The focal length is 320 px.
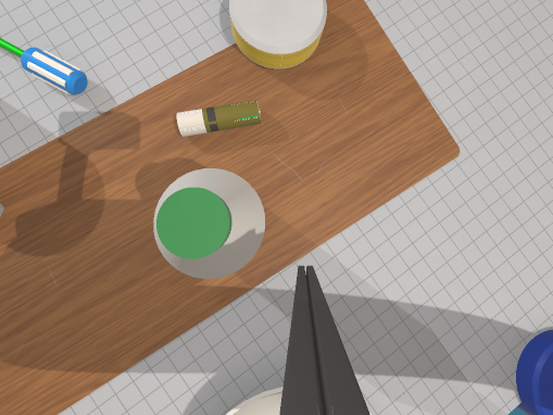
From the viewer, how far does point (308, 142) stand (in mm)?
297

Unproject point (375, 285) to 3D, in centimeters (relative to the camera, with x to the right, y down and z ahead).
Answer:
(9.0, 7.0, 29.6)

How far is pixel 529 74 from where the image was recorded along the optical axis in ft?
1.03

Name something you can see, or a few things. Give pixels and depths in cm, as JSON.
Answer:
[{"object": "bottle", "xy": [209, 223], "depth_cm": 13.7}, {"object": "screwdriver", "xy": [44, 65], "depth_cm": 26.7}, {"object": "battery", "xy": [218, 117], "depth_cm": 27.3}, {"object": "can", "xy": [277, 14], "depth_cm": 26.5}]

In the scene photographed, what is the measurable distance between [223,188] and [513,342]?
0.31 meters

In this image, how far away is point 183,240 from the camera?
0.14 m

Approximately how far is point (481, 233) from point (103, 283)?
34.5 centimetres

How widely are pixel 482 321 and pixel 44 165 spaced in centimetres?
41.7

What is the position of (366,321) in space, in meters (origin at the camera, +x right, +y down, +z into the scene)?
(0.081, 0.102, 0.294)

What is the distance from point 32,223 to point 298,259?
0.23m

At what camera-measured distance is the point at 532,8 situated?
0.32 m

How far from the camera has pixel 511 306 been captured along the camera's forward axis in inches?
11.86

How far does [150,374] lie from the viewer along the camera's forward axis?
28.2cm

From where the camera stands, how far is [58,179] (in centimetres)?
28.5

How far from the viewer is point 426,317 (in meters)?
0.30
